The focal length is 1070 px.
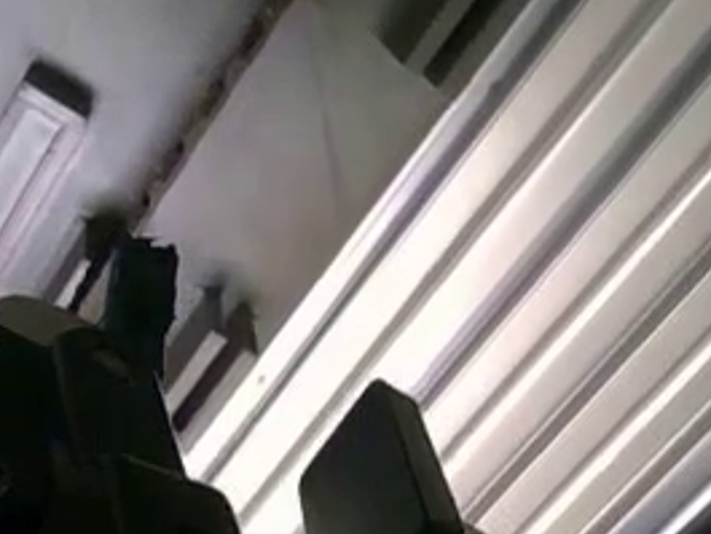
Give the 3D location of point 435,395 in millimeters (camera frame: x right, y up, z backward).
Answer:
(23, -38, -310)

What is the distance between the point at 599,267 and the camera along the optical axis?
0.995 ft

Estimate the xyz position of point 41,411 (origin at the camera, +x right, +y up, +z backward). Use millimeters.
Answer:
(-32, -14, -104)

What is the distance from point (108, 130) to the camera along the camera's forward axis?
10.00 inches

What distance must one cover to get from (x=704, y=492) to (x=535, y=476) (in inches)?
2.21

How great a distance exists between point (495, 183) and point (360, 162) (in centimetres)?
3.9

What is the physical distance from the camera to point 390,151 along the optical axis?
27.1cm

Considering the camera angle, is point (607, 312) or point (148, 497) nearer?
point (148, 497)

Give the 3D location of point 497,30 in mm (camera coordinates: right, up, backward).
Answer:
(29, 50, -241)

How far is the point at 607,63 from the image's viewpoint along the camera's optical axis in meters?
0.280

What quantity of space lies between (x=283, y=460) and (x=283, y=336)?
4.1cm

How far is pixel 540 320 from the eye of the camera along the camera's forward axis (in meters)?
0.307

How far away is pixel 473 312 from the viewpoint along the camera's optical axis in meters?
0.302

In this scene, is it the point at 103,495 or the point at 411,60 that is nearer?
the point at 103,495

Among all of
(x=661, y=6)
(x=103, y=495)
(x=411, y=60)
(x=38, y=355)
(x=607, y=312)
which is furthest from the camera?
(x=607, y=312)

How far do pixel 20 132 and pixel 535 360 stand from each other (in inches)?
6.16

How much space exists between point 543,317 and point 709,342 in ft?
0.168

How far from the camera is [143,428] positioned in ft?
0.345

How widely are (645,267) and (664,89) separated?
4.9 centimetres

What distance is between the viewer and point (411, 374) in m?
0.307

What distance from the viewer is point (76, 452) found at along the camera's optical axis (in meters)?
0.096

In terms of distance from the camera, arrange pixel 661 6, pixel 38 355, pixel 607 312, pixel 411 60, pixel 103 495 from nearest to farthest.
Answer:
1. pixel 103 495
2. pixel 38 355
3. pixel 411 60
4. pixel 661 6
5. pixel 607 312
